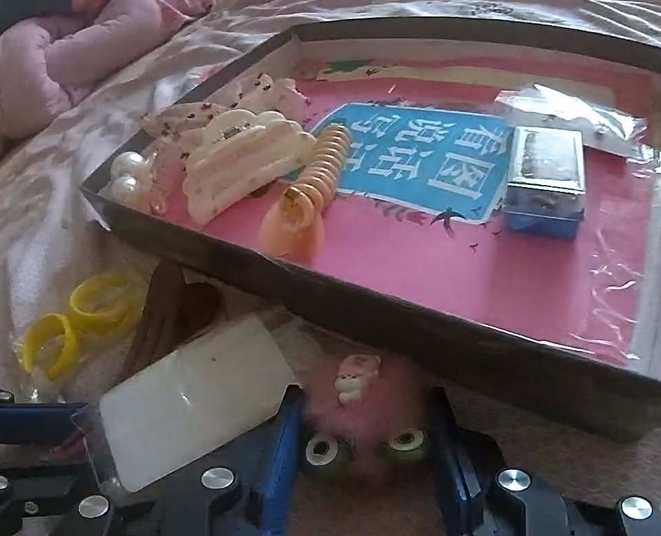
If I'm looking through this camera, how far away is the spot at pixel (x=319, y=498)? around 10.7 cm
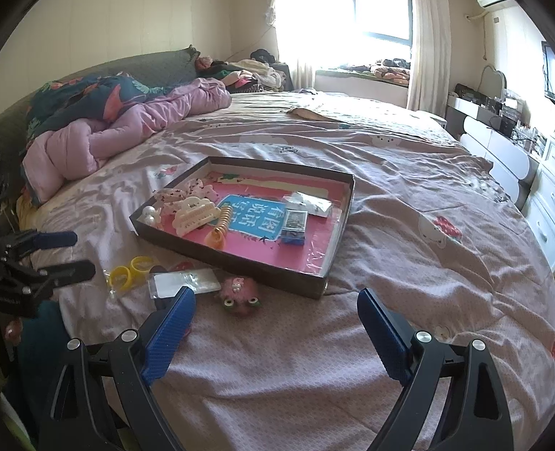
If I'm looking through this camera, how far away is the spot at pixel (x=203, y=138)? around 65.9 cm
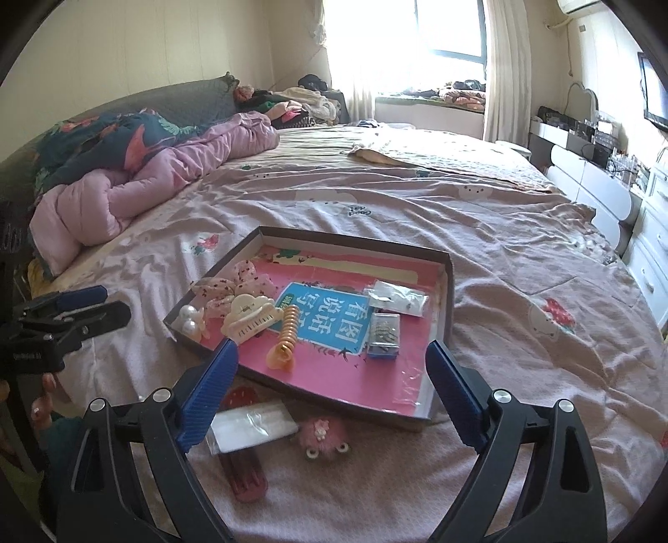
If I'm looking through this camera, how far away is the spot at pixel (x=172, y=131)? around 75.4 cm
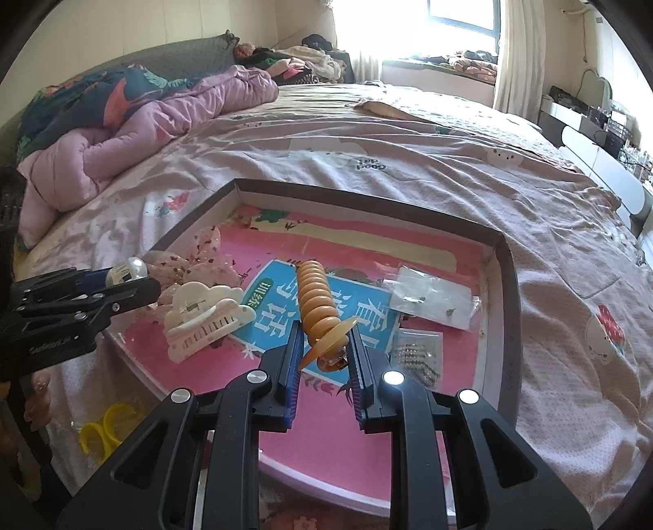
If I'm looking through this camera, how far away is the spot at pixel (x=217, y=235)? around 22.2 cm
